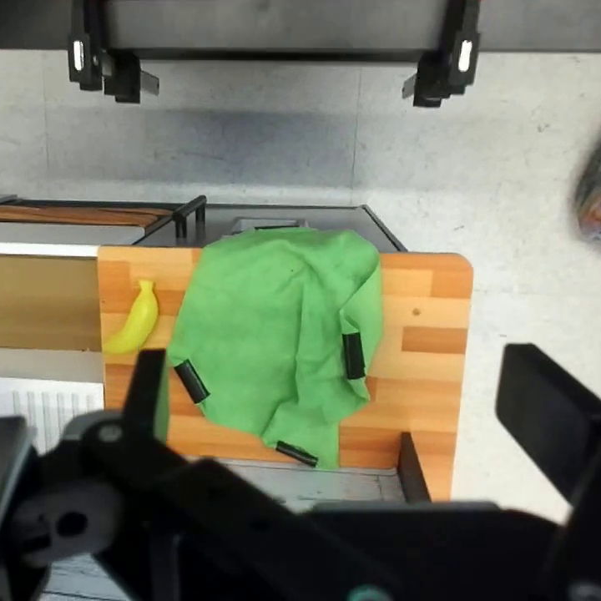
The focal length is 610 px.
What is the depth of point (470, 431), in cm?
126.8
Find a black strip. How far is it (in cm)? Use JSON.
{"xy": [354, 356], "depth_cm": 61.4}
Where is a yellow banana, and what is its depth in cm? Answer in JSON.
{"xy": [138, 320], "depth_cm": 66.1}
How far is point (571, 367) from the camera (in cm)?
120.2
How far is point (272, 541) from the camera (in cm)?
8.0
